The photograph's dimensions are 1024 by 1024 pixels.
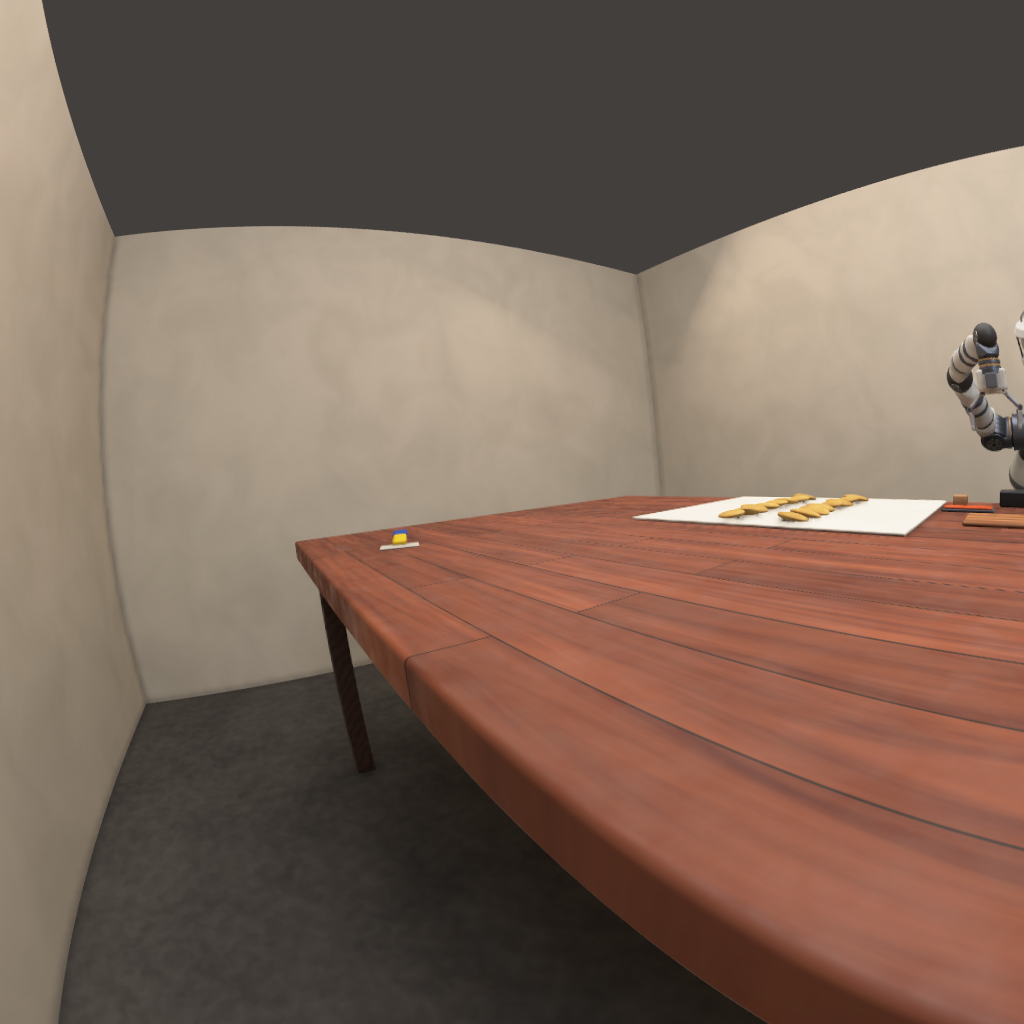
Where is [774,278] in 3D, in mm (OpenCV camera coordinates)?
(1579, -1405, 2371)

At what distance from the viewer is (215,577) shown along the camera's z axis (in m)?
2.017

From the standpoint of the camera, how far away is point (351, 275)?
2291 mm

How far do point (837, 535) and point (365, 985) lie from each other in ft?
4.116

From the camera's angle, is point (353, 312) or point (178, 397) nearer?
point (178, 397)

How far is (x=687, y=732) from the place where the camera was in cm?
24.4

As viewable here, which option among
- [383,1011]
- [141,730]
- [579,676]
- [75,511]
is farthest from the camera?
[141,730]

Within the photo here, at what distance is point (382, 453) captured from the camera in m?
2.439

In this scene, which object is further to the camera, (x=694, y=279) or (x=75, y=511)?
(x=694, y=279)

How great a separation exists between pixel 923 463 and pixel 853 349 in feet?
2.349

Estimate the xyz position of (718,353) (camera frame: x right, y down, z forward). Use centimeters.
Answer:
(135.3, -103.8, 284.9)

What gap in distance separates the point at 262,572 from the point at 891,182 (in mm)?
3864

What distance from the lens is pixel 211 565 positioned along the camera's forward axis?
200.7 cm

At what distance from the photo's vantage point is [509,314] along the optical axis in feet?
9.155

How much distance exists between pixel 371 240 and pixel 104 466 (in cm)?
184.2

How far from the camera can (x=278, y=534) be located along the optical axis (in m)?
2.178

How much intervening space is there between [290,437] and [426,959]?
2188 millimetres

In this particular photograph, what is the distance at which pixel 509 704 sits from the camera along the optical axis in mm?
307

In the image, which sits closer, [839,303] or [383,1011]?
[383,1011]

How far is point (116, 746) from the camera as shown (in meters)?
1.271

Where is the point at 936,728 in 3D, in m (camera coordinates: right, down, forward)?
(0.236, 0.120, 0.175)

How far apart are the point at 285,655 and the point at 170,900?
5.046 ft

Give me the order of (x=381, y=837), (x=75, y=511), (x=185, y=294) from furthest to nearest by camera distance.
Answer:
(x=185, y=294), (x=75, y=511), (x=381, y=837)
